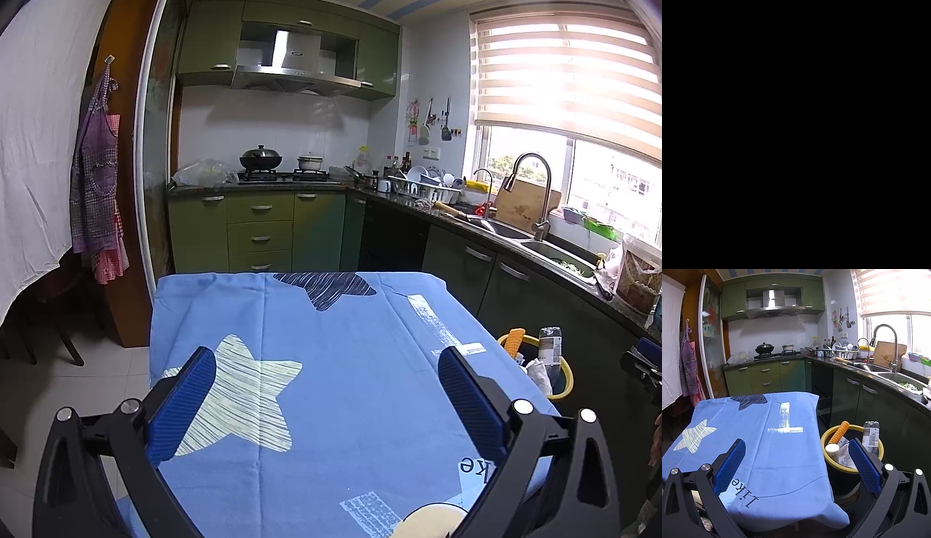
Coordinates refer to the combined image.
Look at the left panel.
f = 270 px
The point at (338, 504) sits seven inches from the camera.
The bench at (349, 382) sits fourteen inches from the camera.
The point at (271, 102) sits seventy-five inches from the camera.
